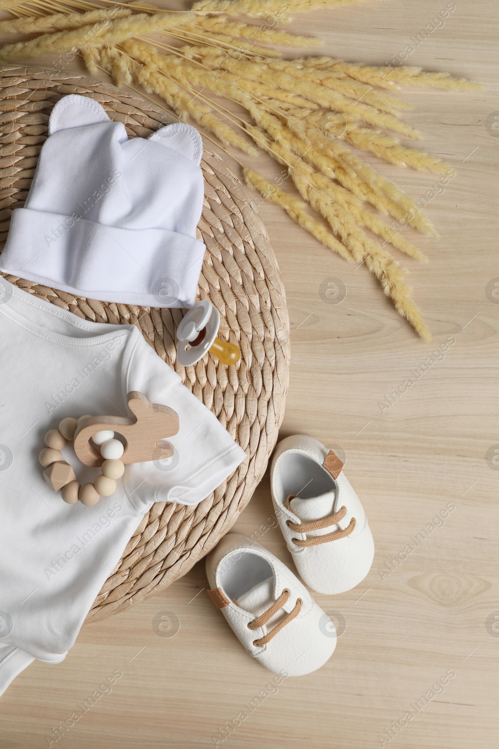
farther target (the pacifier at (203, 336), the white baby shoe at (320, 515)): The white baby shoe.
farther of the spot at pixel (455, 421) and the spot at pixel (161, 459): The spot at pixel (455, 421).
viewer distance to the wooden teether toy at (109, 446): 40.4 cm.
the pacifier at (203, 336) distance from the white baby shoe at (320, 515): 18.3 cm.
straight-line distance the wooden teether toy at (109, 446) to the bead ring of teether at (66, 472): 4.1 cm.
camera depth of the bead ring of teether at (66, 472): 41.9 cm.
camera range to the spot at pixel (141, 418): 40.0 cm.
